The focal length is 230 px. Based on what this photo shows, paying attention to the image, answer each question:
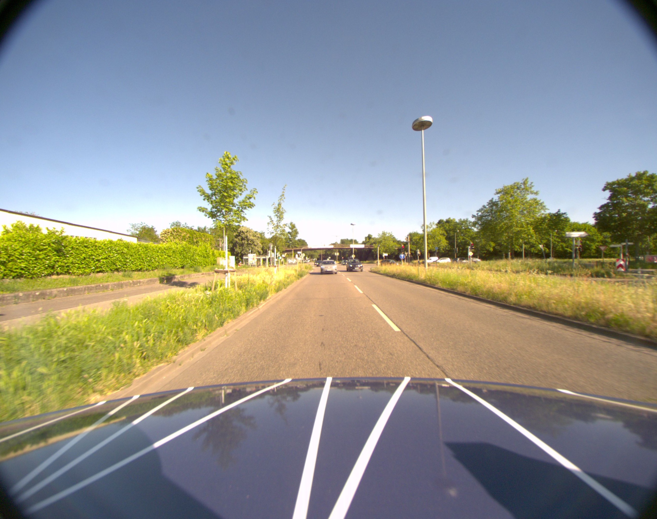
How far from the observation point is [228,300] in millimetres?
7070

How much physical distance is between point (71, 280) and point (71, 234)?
3.55 metres

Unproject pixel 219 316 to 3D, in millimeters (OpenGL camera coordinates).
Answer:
(-2927, -1432, -6097)

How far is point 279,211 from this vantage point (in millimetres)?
17162

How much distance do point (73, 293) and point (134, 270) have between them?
560cm

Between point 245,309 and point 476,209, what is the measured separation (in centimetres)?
4389

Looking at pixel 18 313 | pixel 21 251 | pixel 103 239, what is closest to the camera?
pixel 18 313

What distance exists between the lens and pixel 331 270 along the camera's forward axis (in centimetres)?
2697

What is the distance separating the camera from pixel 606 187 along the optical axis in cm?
3058

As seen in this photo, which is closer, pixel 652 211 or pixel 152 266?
pixel 152 266

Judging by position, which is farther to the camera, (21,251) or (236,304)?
(21,251)

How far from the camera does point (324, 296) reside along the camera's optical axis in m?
10.7

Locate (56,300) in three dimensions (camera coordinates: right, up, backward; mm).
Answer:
(-9304, -1313, -7862)

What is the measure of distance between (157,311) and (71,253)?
25.8 feet

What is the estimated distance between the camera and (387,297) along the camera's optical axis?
31.0ft

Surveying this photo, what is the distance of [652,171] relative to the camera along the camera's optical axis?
2752 cm

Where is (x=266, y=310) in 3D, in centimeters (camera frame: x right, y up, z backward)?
(-226, -170, -817)

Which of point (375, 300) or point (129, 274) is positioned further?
point (129, 274)

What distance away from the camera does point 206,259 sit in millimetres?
22725

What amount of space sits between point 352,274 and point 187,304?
1812 centimetres

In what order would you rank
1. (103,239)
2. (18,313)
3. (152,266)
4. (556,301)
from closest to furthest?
(556,301) < (18,313) < (103,239) < (152,266)

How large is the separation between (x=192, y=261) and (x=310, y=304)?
52.0ft

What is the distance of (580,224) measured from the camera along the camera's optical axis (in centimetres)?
7227
